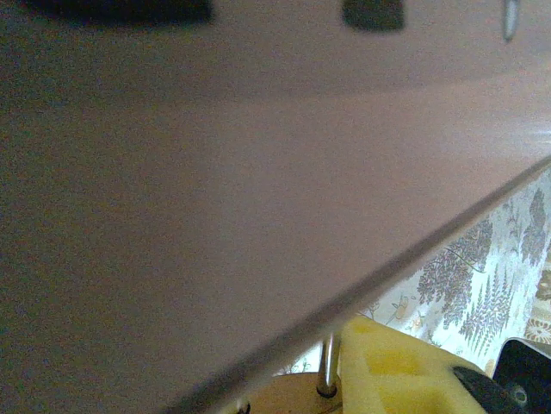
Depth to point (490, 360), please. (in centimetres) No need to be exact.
38 centimetres

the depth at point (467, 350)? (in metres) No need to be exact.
0.31 metres

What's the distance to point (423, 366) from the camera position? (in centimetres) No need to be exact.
6 centimetres

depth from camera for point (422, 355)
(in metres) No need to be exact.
0.07 metres

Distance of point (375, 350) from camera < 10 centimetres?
Yep

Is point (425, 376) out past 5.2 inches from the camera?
Nope

